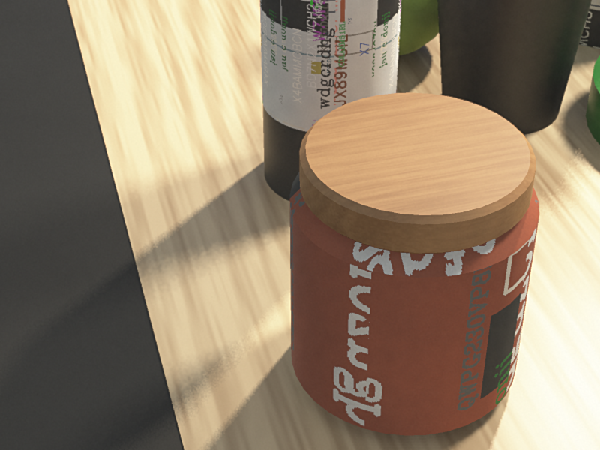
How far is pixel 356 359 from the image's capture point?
383 millimetres

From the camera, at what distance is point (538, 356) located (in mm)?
438

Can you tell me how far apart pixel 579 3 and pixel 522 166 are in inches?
7.23

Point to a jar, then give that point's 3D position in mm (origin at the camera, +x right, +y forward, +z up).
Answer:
(410, 261), at (34, 356, -11)

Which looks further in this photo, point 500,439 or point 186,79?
point 186,79

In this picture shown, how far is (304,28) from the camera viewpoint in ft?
1.520

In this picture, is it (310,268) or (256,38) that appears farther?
(256,38)

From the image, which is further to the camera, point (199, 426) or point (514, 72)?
point (514, 72)

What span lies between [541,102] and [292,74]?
0.466 feet

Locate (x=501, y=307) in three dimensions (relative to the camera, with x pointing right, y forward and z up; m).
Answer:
(0.066, 0.376, -0.027)

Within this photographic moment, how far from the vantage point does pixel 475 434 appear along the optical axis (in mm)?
406

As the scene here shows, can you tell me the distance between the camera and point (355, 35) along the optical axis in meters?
0.465

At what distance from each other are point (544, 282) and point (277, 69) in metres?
0.143

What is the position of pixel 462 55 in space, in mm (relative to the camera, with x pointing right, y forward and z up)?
(77, 544, 81)

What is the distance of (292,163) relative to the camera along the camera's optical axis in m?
0.506

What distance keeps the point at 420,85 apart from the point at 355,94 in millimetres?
130

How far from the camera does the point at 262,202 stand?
0.519 m

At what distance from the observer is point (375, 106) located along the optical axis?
1.306 feet
